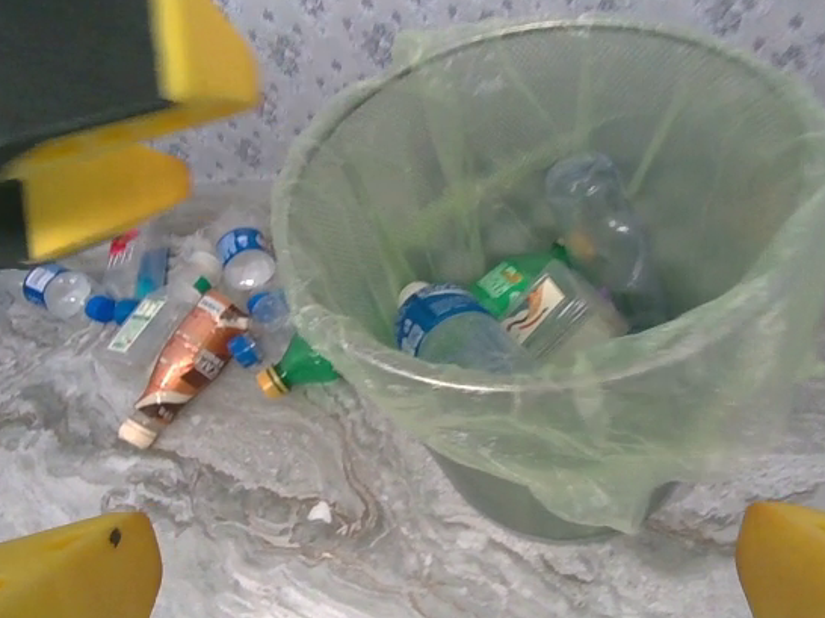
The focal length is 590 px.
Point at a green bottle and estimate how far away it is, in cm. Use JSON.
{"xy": [299, 366], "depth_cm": 55.1}
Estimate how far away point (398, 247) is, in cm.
42.8
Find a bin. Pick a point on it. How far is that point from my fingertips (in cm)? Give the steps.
Where the fingertips would meet: pixel (448, 536), depth ≈ 9.3 cm
Bin: pixel (414, 183), depth ≈ 40.7 cm
Forward = object depth - fingertip depth = 40.7 - 9.3 = 31.4 cm
Right of the fingertips ≈ -2.0 cm
Down from the fingertips ≈ -12.5 cm
Straight-line distance = sqrt(forward^2 + right^2 + down^2) = sqrt(31.4^2 + (-2.0)^2 + (-12.5)^2) = 33.9 cm
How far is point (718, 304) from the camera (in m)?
0.20
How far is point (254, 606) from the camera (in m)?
0.47
